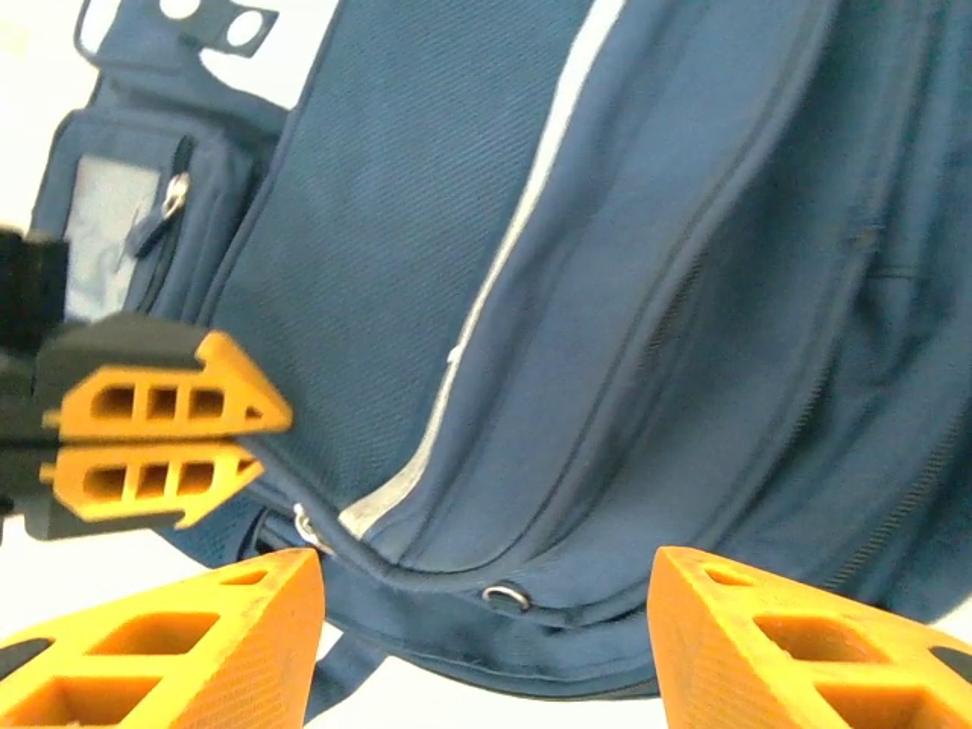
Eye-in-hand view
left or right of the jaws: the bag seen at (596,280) right
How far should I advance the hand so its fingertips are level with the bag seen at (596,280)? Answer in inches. 3.0
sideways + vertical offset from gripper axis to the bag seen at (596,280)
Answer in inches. right: 1.1; up: 0.9
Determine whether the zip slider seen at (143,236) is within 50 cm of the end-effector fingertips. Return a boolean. True
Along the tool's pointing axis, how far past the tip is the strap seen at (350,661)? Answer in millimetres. 109
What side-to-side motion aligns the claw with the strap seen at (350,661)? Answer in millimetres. left: 62
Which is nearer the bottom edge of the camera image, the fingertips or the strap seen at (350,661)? The strap seen at (350,661)
